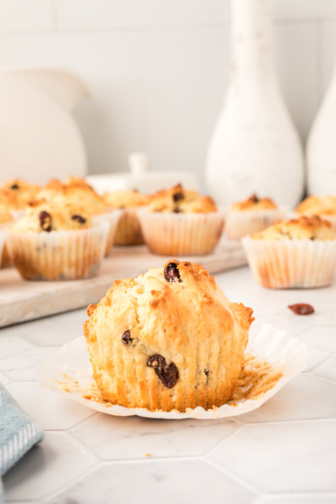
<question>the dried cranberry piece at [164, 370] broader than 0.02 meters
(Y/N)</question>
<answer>N</answer>
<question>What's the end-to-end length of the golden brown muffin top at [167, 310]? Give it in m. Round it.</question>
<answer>0.07 meters</answer>
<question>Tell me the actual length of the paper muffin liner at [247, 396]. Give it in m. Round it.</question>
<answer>0.12 meters</answer>
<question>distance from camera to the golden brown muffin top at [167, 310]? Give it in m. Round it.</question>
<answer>0.36 meters</answer>
